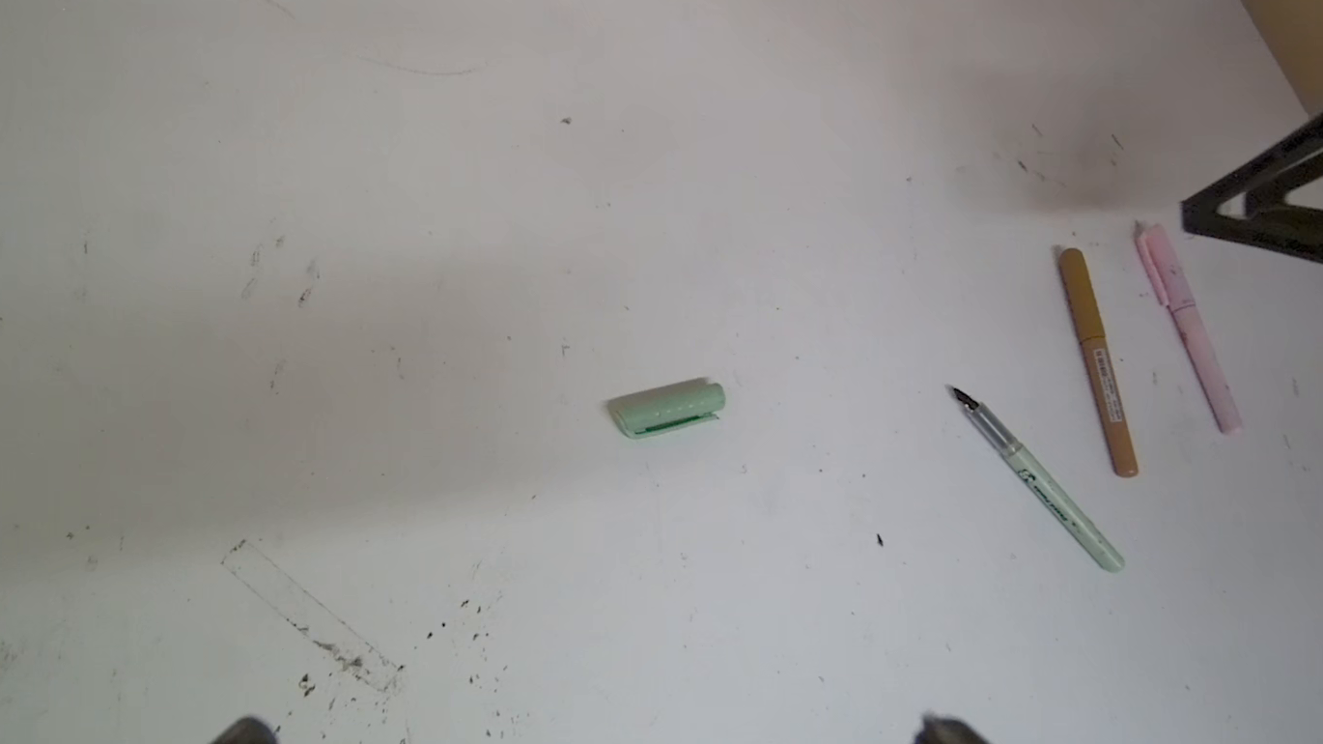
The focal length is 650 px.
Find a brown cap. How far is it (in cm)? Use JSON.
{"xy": [1078, 283], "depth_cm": 41.0}
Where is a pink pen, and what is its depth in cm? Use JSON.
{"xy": [1155, 243], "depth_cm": 43.6}
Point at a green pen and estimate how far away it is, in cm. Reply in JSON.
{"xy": [1039, 480], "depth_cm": 36.2}
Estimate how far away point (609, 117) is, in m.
0.386
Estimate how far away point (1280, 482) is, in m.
0.405
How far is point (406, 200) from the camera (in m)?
0.339
